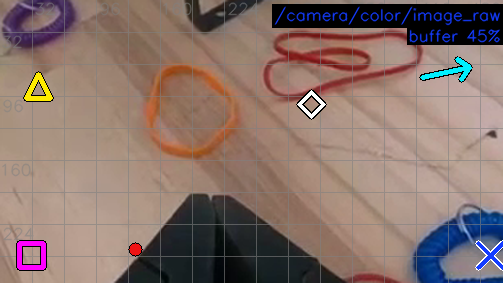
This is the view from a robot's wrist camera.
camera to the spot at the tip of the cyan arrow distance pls About 12.4 inches
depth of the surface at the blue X About 9.8 inches
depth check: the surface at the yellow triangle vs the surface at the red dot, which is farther The surface at the yellow triangle
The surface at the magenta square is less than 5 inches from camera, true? No
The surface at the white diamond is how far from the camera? About 12.0 inches
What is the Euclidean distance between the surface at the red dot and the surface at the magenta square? About 2.1 inches
